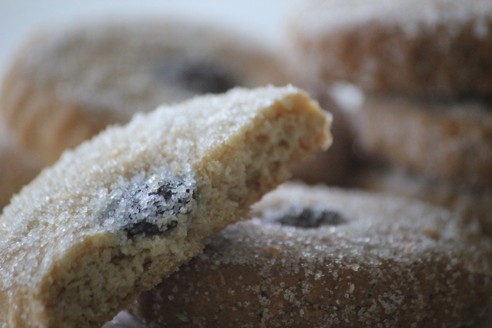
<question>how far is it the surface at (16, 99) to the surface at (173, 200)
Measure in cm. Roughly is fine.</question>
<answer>6</answer>
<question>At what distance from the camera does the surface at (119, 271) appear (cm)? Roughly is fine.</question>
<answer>10</answer>
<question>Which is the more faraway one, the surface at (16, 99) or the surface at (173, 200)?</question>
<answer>surface at (16, 99)</answer>
